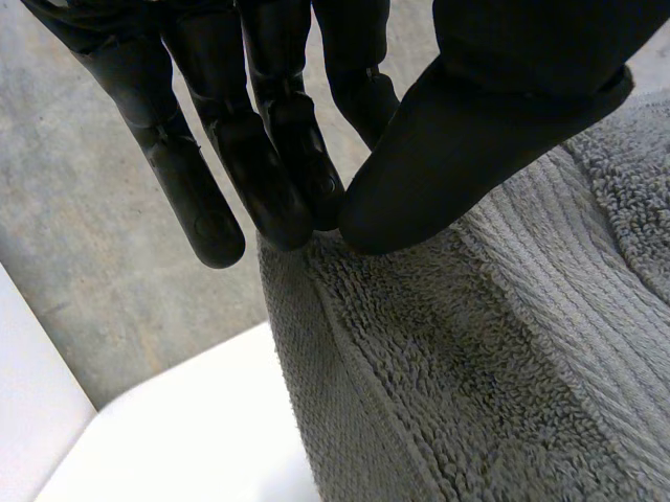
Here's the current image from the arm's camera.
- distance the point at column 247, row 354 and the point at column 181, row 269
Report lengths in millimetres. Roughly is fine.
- 145 millimeters
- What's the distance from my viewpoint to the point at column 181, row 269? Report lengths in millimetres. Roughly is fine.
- 539 millimeters
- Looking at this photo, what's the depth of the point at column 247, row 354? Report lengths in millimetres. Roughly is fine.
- 496 millimeters
